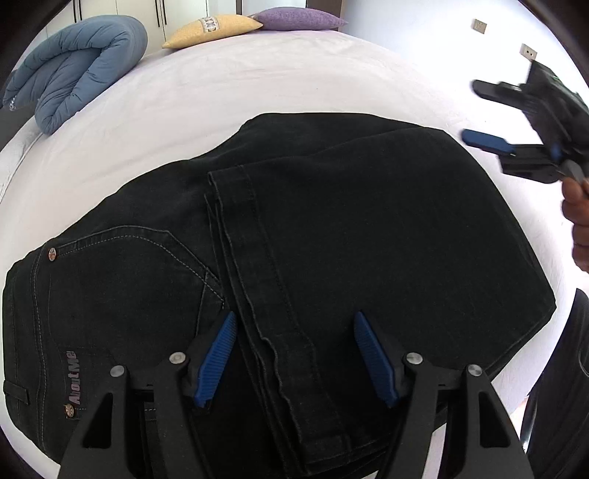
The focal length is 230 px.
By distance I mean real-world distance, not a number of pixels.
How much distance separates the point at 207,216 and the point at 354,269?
4.01 inches

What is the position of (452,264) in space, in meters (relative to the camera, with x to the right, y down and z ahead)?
(0.109, 0.009, 0.126)

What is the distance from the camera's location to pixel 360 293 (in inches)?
4.71

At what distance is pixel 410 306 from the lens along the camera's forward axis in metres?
0.117

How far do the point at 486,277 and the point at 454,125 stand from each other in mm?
275

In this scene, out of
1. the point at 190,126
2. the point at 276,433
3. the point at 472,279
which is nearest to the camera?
the point at 276,433

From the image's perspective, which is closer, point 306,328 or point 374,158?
point 306,328

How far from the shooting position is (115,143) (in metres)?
0.214

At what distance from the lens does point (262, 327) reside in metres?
0.111

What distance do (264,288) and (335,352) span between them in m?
0.051

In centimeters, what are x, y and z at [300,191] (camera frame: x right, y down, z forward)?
(0.4, -3.9, 14.4)

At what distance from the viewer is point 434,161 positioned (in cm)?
15.6

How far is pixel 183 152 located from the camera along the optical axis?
7.85 inches

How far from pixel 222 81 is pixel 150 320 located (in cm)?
36.6

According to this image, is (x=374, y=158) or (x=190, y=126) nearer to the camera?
(x=374, y=158)

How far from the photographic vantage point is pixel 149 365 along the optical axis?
0.105 m

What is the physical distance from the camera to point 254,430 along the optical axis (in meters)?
0.093

